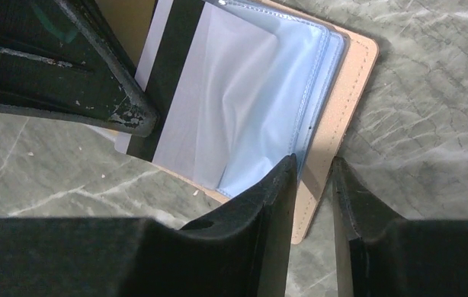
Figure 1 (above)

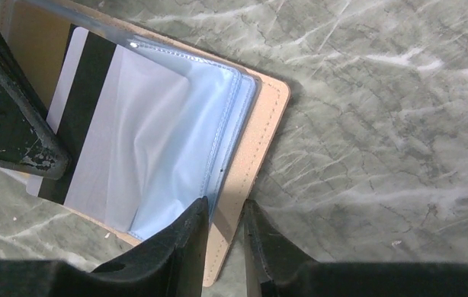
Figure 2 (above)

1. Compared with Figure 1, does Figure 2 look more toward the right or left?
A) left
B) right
B) right
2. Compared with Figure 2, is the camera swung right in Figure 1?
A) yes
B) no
B) no
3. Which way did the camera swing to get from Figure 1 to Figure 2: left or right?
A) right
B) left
A) right
